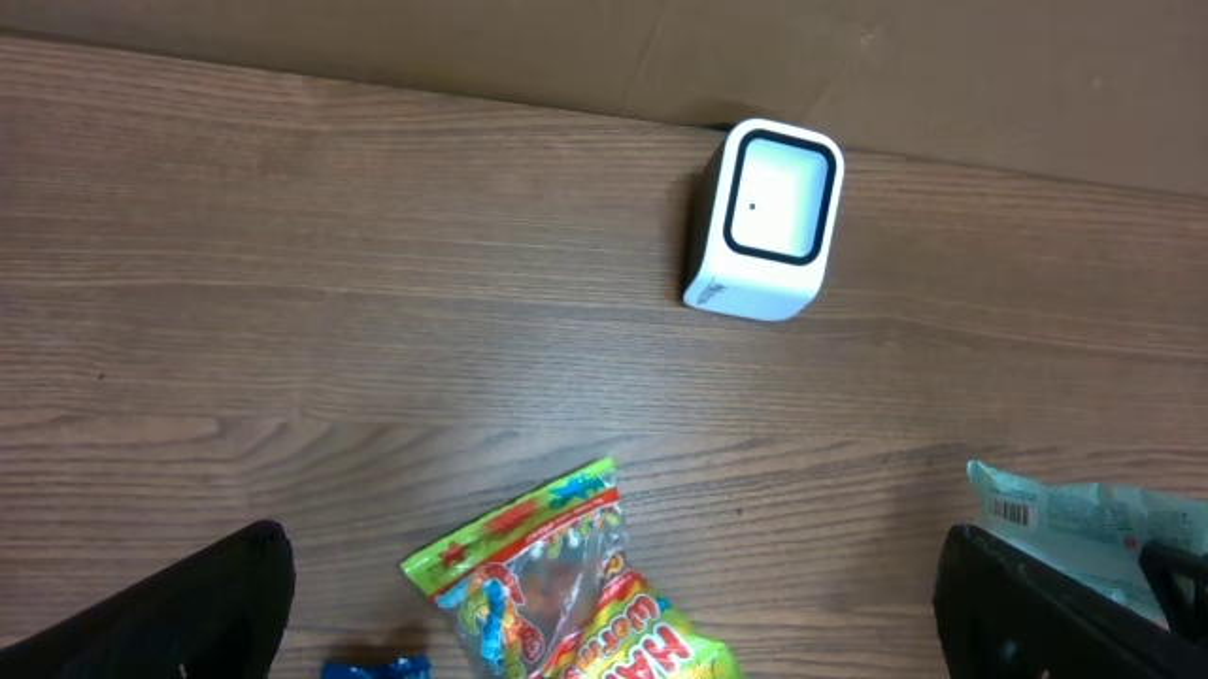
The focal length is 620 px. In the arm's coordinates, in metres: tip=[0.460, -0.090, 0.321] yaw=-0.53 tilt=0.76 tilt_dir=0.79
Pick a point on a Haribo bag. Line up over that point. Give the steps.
Haribo bag: at (559, 613)
Going straight down, the gripper lands at: (488, 521)
Offset right in the image ≈ 0.043 m
Offset up in the image ≈ -0.051 m
Image right, in the arm's axes = (cos(yaw), sin(yaw)) = (cos(-0.53), sin(-0.53)) = (0.863, -0.506)
Image up, in the arm's axes = (-sin(yaw), cos(yaw)) = (0.506, 0.863)
Move = offset right * image right + offset up * image up = 0.043 * (0.863, -0.506) + (-0.051) * (0.506, 0.863) = (0.011, -0.066) m
New position = tip + move = (0.460, -0.090) + (0.011, -0.066) = (0.471, -0.156) m
Distance to move = sqrt(0.011^2 + (-0.066)^2) = 0.067 m
Lined up before moving (within 0.02 m)? 0.067 >= 0.02, so no
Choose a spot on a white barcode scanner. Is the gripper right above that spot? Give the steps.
White barcode scanner: at (774, 170)
Going straight down, the gripper lands at: (488, 521)
Offset right in the image ≈ 0.172 m
Offset up in the image ≈ 0.232 m
Image right, in the arm's axes = (cos(yaw), sin(yaw)) = (cos(-0.53), sin(-0.53)) = (0.863, -0.506)
Image up, in the arm's axes = (-sin(yaw), cos(yaw)) = (0.506, 0.863)
Move = offset right * image right + offset up * image up = 0.172 * (0.863, -0.506) + 0.232 * (0.506, 0.863) = (0.266, 0.113) m
New position = tip + move = (0.460, -0.090) + (0.266, 0.113) = (0.726, 0.023) m
Distance to move = sqrt(0.266^2 + 0.113^2) = 0.289 m
Lined up (within 0.02 m)? 0.289 >= 0.02, so no
